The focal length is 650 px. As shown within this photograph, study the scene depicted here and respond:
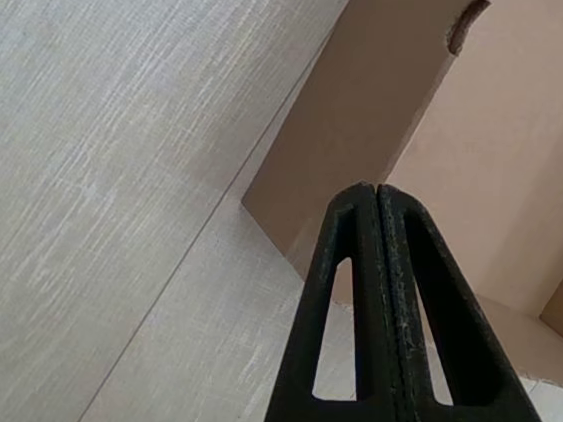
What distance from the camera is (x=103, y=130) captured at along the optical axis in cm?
35.9

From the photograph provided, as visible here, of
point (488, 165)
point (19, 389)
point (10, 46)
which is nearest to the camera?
point (10, 46)

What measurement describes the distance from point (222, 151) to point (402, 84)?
120 mm

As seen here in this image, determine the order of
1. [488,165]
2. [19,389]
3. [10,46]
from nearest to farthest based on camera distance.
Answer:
[10,46] < [19,389] < [488,165]

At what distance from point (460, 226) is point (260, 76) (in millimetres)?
201

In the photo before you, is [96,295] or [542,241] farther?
[542,241]

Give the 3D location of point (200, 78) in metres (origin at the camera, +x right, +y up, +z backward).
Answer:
(-0.045, 0.074, -0.369)

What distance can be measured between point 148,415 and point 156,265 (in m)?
0.112

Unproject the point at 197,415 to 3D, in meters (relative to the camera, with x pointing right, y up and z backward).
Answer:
(-0.059, -0.143, -0.454)

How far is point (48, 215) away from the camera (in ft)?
1.195

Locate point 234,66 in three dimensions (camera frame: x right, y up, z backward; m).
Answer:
(-0.026, 0.082, -0.374)

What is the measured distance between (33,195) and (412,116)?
0.670ft

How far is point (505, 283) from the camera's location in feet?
1.732

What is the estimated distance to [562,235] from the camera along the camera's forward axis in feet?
1.750

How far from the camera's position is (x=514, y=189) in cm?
49.4

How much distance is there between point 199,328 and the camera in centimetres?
42.9

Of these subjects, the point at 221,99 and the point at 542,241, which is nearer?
the point at 221,99

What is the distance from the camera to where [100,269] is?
1.269ft

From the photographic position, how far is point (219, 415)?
18.22 inches

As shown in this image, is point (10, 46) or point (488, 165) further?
point (488, 165)

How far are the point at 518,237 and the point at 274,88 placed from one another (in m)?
0.250

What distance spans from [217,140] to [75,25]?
0.322 ft

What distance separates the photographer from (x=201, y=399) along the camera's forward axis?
451 mm
